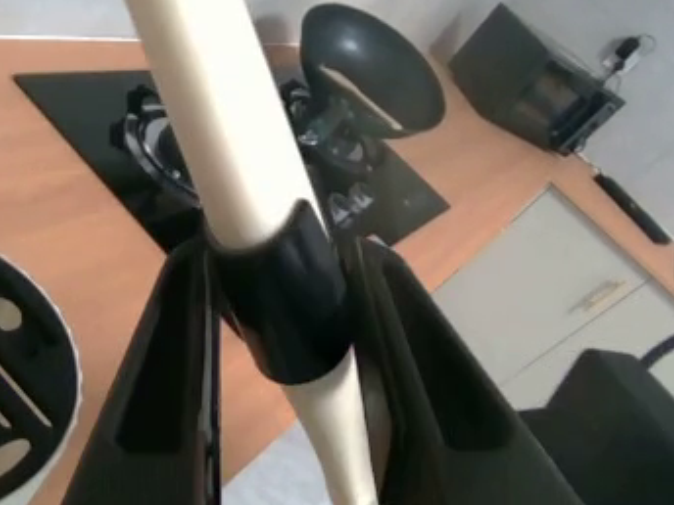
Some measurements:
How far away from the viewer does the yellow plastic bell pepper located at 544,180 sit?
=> I don't see the yellow plastic bell pepper anywhere in the frame.
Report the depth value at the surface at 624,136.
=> 170cm
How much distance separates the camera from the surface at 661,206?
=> 169cm
